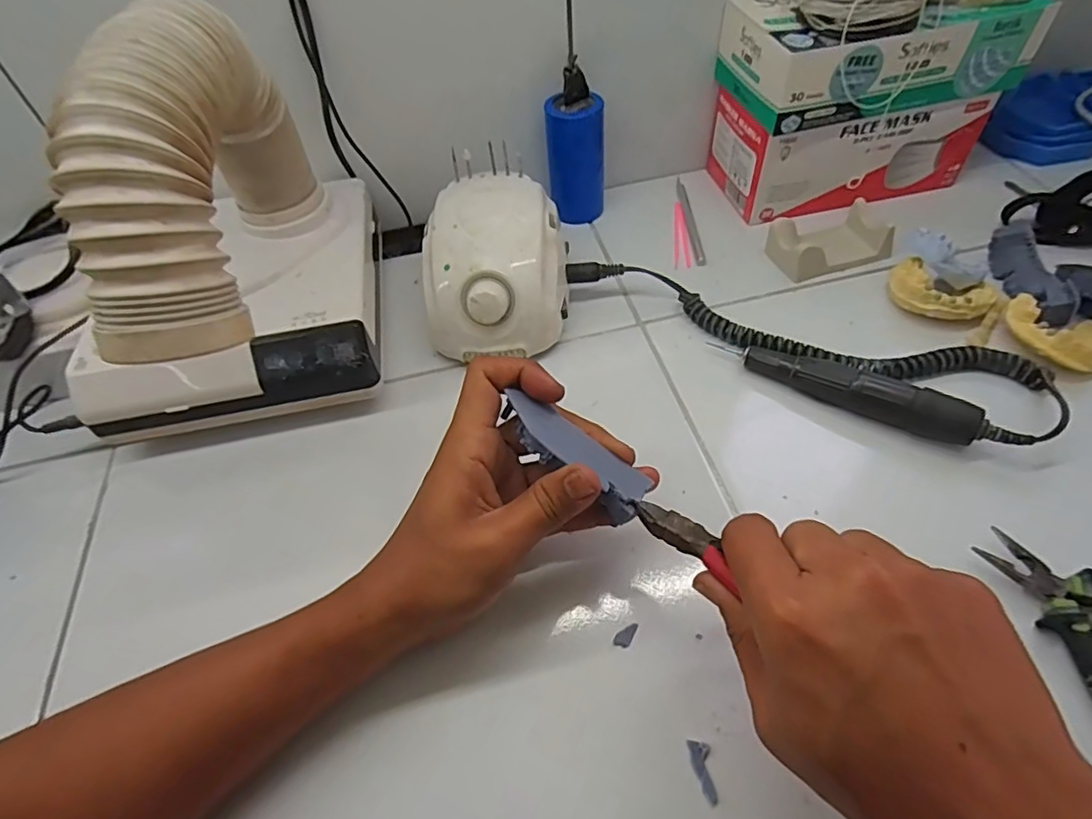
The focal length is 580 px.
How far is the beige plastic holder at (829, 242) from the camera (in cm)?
49.5
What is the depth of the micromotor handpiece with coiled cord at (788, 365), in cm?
43.3
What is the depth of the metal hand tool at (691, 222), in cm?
55.3
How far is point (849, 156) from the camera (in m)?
0.496
